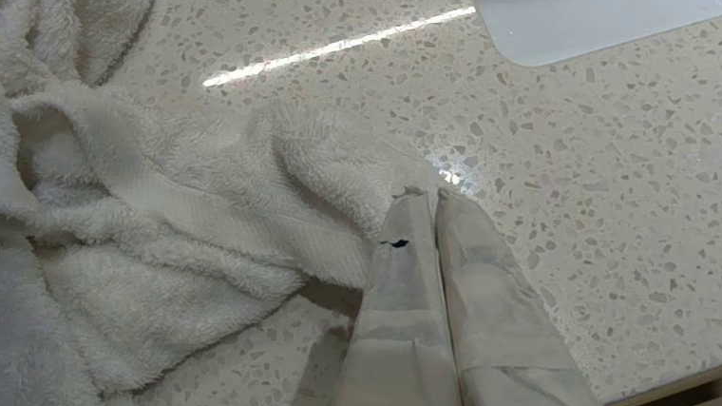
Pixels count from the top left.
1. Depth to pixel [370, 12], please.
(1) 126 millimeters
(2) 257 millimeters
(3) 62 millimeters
(2) 257 millimeters
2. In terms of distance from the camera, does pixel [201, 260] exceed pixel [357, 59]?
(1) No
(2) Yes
(1) No
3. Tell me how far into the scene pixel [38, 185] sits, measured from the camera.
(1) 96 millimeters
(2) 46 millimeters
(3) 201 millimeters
(3) 201 millimeters
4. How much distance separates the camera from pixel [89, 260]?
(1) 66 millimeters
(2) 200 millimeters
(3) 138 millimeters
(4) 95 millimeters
(2) 200 millimeters
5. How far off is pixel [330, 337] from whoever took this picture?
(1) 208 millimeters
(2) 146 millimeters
(1) 208 millimeters
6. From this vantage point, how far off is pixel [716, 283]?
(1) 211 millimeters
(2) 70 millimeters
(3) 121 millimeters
(1) 211 millimeters
